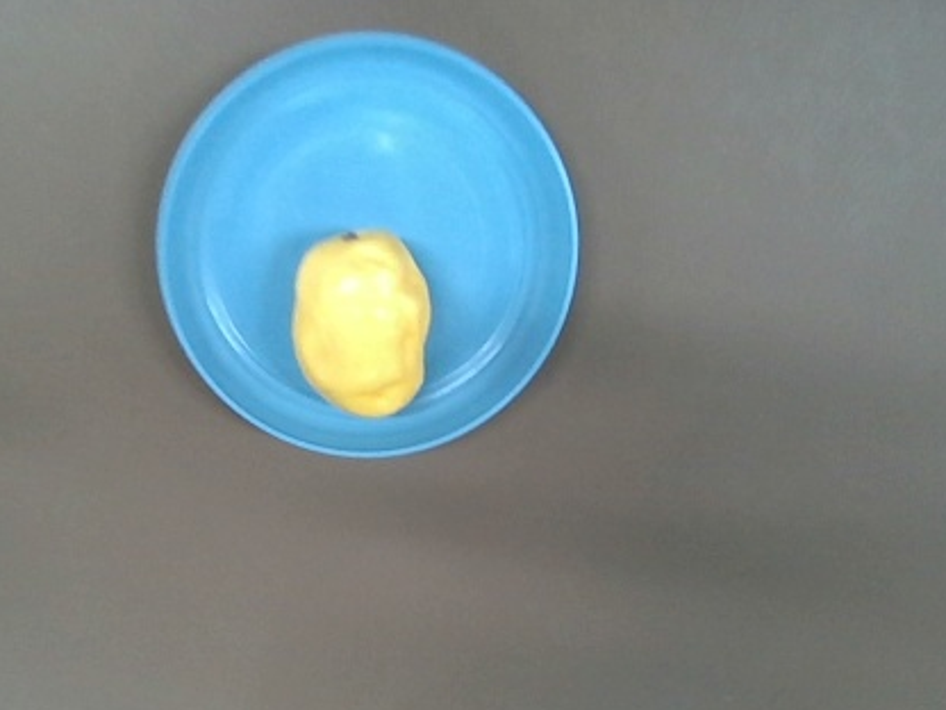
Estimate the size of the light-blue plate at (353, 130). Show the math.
Real size: about 20.0 cm
Edge pixels: (368, 32), (368, 456)
Apparent size = 456 - 32 = 424 px
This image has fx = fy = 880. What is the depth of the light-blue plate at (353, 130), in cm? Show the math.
Distance from the camera = focal length * real size / apparent size = 880 * 20.0 / 424 = 41.5 cm
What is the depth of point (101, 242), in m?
0.438
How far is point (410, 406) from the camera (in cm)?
45.2
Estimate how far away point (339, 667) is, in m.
0.523
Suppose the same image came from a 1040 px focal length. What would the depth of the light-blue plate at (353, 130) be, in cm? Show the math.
Distance from the camera = focal length * real size / apparent size = 1040 * 20.0 / 424 = 49.1 cm
